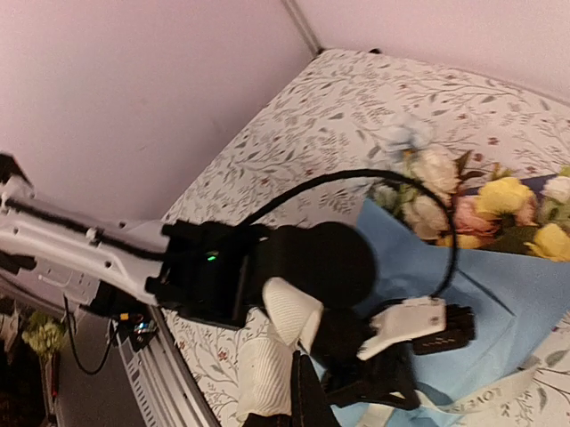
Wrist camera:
Prompt: Tell me the distance between the camera and the spot at pixel x=96, y=169.
A: 1.198 metres
B: 2.407 metres
C: 0.596 metres
D: 4.839 metres
Response: C

Prompt: Guess how far the spot at pixel x=190, y=173 is from the lens.
A: 0.746 metres
B: 2.761 metres
C: 1.435 metres
Response: A

Prompt: Can you tell how far the spot at pixel x=45, y=364 is from the camera?
A: 0.626 metres
B: 0.295 metres
C: 0.203 metres
D: 0.430 metres
Response: A

Prompt: depth of the spot at pixel x=509, y=205
A: 0.438 metres
B: 0.069 metres
C: 0.237 metres
D: 0.128 metres
Response: C

Prompt: From the camera, how far is the spot at pixel x=234, y=382?
A: 0.579 metres
B: 0.375 metres
Response: B

Prompt: What distance is the spot at pixel x=439, y=122 from the camera at?
A: 1.488 metres
B: 0.430 metres
C: 0.984 metres
D: 0.651 metres
Response: B

